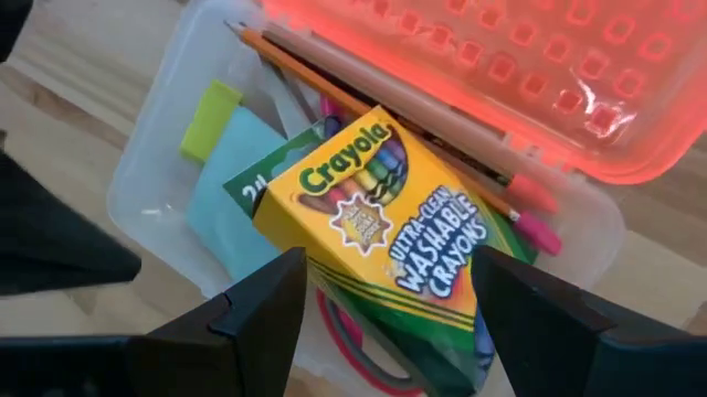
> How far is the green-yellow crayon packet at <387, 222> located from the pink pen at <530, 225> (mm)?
68mm
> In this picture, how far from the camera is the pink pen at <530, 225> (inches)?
6.0in
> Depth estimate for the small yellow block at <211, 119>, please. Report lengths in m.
0.195m
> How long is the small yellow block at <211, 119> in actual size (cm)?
4.6cm
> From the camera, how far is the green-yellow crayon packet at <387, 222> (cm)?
12.7cm
